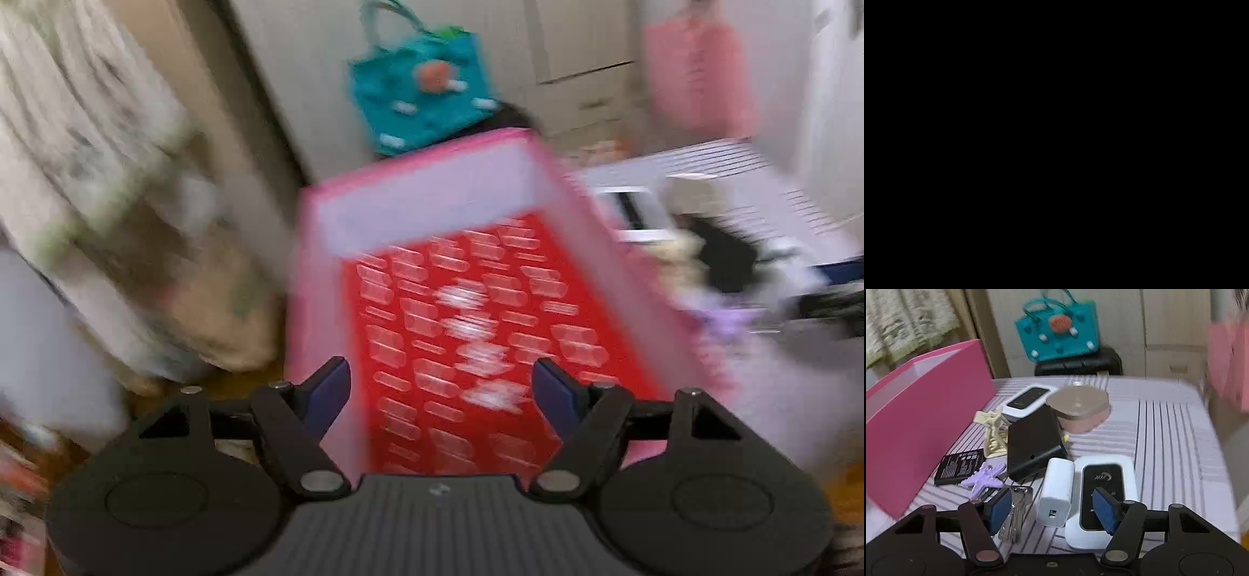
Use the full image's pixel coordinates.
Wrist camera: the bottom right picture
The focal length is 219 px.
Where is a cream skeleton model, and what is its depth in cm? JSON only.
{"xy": [994, 431], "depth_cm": 25.8}
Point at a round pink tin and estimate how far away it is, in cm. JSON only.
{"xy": [1079, 409], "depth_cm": 26.1}
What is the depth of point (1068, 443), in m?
0.258
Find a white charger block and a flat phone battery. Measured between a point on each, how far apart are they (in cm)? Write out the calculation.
White charger block: at (1055, 496), depth ≈ 15.7 cm
Flat phone battery: at (959, 466), depth ≈ 25.4 cm
Offset across the image ≈ 11.7 cm
Depth offset = 25.4 - 15.7 = 9.7 cm
Distance = sqrt(offset across the image^2 + depth offset^2) = sqrt(11.7^2 + 9.7^2) = 15.2 cm
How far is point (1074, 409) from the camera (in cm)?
26.0
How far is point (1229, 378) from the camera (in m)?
0.547
